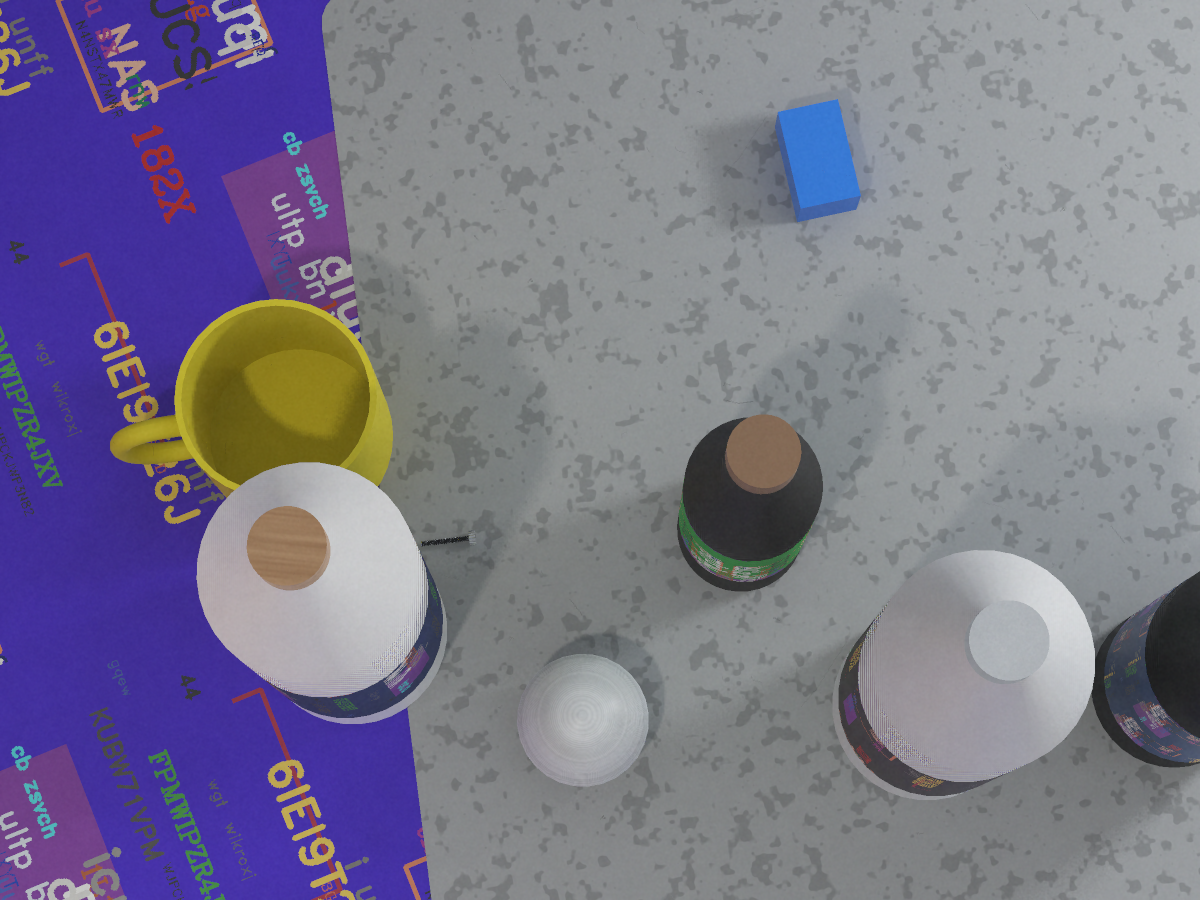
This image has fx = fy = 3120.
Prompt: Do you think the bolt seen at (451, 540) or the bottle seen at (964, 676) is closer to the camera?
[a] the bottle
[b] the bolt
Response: [a] the bottle

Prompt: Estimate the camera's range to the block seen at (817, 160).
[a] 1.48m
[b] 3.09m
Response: [a] 1.48m

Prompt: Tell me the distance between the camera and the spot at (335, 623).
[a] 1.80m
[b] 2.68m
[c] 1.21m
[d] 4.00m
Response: [c] 1.21m

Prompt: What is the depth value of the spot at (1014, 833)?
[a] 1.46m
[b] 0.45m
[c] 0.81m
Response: [a] 1.46m

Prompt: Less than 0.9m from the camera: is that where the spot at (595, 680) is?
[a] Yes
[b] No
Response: [b] No

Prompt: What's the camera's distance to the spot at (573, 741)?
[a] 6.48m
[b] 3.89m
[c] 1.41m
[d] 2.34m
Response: [c] 1.41m

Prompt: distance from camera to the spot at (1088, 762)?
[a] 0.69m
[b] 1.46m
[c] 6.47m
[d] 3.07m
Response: [b] 1.46m

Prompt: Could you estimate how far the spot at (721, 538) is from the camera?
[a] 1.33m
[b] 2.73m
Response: [a] 1.33m

